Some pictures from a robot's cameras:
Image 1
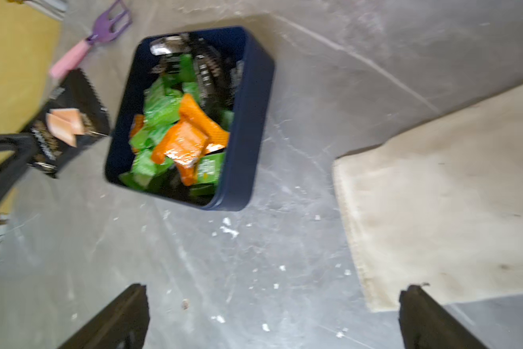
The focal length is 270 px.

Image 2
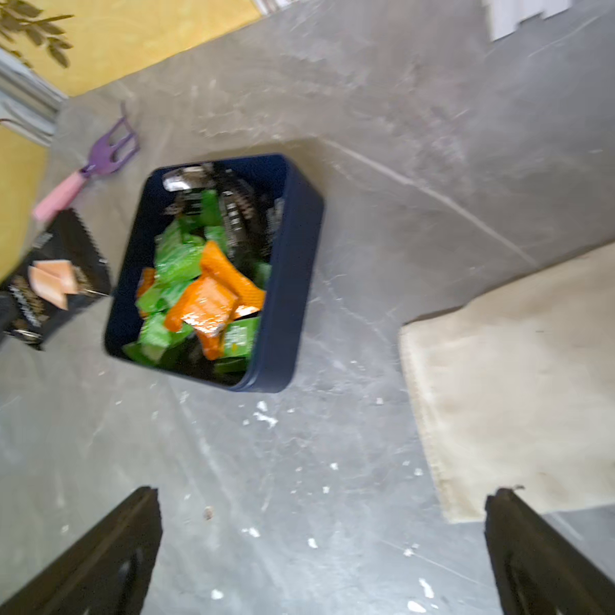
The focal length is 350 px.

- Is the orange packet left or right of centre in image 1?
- Left.
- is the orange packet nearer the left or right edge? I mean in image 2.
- Left.
